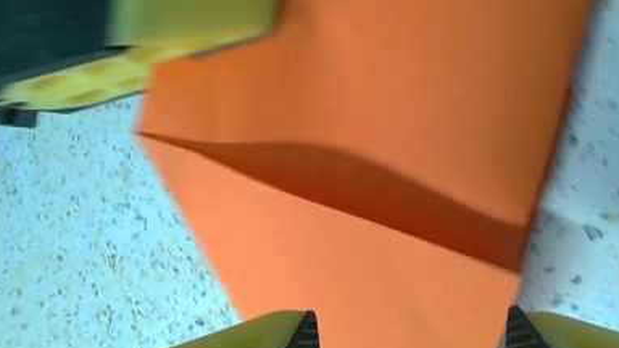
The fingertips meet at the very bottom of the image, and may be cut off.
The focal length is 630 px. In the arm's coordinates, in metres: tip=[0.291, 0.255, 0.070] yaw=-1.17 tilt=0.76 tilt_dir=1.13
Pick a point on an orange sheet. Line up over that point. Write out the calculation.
Orange sheet: pixel (353, 161)
Spot straight below the gripper: (561, 272)
Gap right in the picture ≈ -0.043 m
Gap up in the picture ≈ 0.026 m
Picture right, in the arm's axes = (cos(yaw), sin(yaw)) = (cos(-1.17), sin(-1.17)) = (0.390, -0.921)
Picture up, in the arm's axes = (-sin(yaw), cos(yaw)) = (0.921, 0.390)
Move = gap right · picture right + gap up · picture up = -0.043 · (0.390, -0.921) + 0.026 · (0.921, 0.390) = (0.007, 0.050) m
Target = tip + move = (0.291, 0.255) + (0.007, 0.050) = (0.298, 0.305) m
Length of the move = √(0.007² + 0.050²) = 0.050 m
Lined up before the move (within 0.02 m)? 0.050 ≥ 0.02, so no
